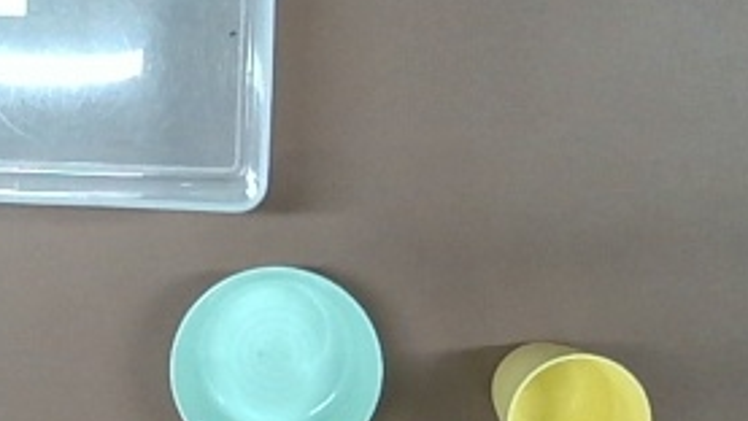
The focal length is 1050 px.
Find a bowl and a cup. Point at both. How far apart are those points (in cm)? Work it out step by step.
Bowl: at (274, 371), depth ≈ 63.1 cm
Cup: at (571, 416), depth ≈ 60.4 cm
Gap across the image ≈ 17.3 cm
Depth gap = 63.1 − 60.4 = 2.7 cm
Straight-line distance = √(gap across the image² + depth gap²) = √(17.3² + 2.7²) = 17.5 cm
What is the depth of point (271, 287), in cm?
62.2
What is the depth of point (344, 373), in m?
0.624
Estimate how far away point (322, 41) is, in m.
0.602
